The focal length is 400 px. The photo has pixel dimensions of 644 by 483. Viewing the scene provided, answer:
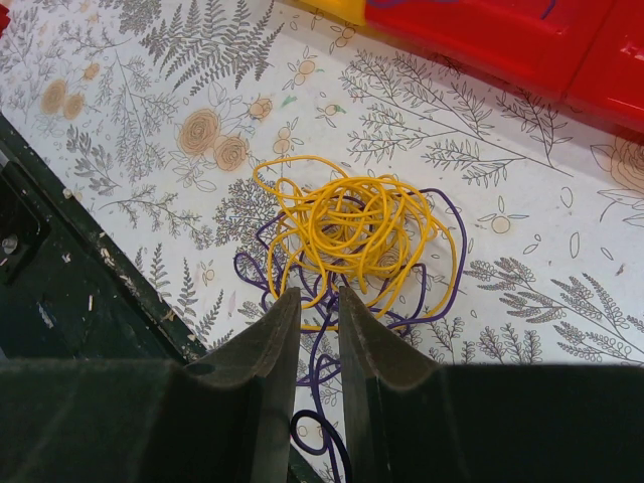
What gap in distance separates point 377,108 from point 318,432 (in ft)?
0.650

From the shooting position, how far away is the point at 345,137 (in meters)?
0.255

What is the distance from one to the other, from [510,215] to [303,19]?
0.208 m

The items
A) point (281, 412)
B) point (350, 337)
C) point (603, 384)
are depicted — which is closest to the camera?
point (603, 384)

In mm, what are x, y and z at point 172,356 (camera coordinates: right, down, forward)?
(-107, 79, 281)

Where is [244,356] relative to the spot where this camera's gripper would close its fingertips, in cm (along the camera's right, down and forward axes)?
(-1.5, 0.4, -6.7)

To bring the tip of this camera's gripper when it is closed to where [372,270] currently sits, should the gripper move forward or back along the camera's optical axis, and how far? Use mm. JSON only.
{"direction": "forward", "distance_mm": 65}

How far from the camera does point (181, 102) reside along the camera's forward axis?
12.79 inches

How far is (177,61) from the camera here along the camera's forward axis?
1.110 ft

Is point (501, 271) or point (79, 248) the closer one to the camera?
point (501, 271)

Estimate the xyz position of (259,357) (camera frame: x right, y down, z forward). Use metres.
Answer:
(-0.013, 0.023, 0.082)

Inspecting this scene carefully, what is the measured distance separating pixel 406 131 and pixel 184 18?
24.3 centimetres

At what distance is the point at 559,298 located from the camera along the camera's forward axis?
18.8 centimetres

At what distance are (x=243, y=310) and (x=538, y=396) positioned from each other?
238 mm

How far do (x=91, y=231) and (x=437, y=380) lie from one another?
0.380m

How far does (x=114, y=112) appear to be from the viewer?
35.9 cm

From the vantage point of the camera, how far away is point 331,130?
0.855ft

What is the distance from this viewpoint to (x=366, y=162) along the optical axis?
0.804ft

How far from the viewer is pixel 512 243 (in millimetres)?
202

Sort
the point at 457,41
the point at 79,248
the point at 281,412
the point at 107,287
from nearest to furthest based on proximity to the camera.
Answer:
the point at 281,412 < the point at 457,41 < the point at 107,287 < the point at 79,248

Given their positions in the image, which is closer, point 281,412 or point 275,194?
point 281,412

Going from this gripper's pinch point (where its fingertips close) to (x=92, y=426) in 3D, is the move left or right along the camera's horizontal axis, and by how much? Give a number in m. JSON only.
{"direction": "left", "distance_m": 0.017}

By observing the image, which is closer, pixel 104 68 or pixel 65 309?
pixel 65 309

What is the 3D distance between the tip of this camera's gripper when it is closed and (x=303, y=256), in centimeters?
9.9

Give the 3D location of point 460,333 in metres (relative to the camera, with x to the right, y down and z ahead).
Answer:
(0.071, 0.045, 0.203)

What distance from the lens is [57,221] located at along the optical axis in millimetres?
366

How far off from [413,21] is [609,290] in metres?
0.168
